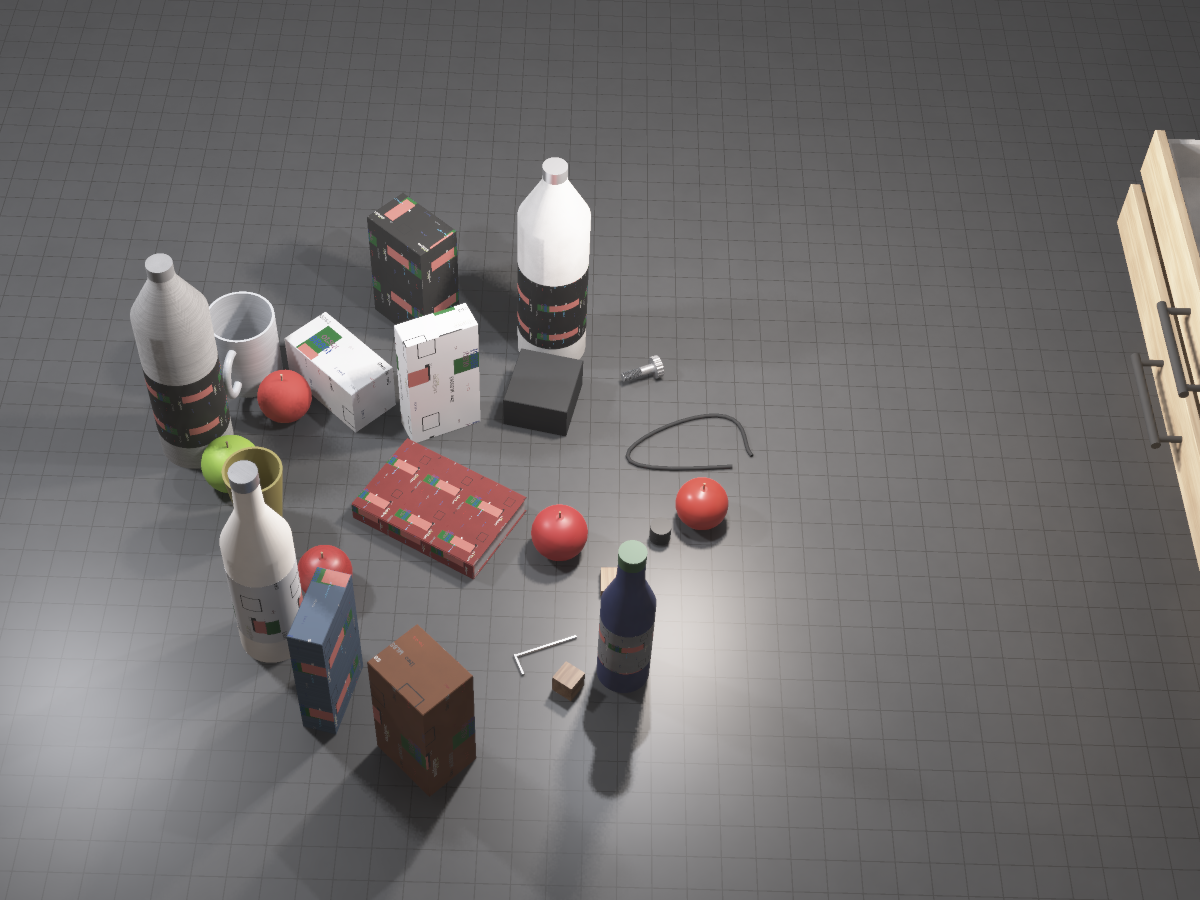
With the gripper opened to 0.5 ft, will the box at pixel (341, 371) fit between the fingers? Yes or no?
Answer:
Yes.
Tell me how long the box at pixel (341, 371) is, end to end.
Answer:
Around 0.5 ft, longest side.
For the bottle at pixel (259, 568), is its width over 0.5 ft? Yes or no?
Answer:
No.
what is distance of the box at pixel (341, 371) to the camera
Answer:
Roughly 7.3 ft from the viewpoint.
